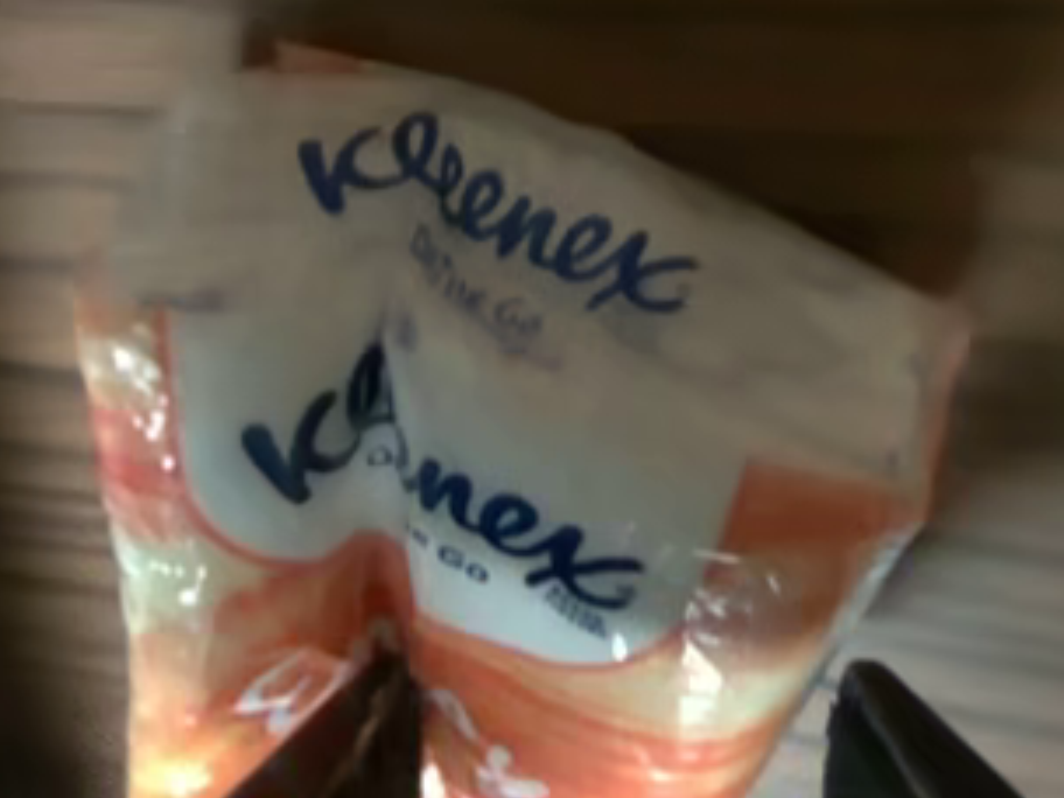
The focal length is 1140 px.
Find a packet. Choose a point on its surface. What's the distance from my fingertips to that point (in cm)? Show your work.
Where the fingertips would meet: pixel (620, 724), depth ≈ 9.5 cm
Packet: pixel (519, 411), depth ≈ 7.1 cm
Forward = object depth - fingertip depth = 7.1 - 9.5 = -2.4 cm
Right of the fingertips ≈ -0.6 cm
Down from the fingertips ≈ -2.8 cm
Distance = √(forward² + right² + down²) = √((-2.4)² + (-0.6)² + (-2.8)²) = 3.7 cm
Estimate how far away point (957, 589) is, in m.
0.098
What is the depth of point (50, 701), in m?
0.133
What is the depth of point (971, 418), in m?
0.087
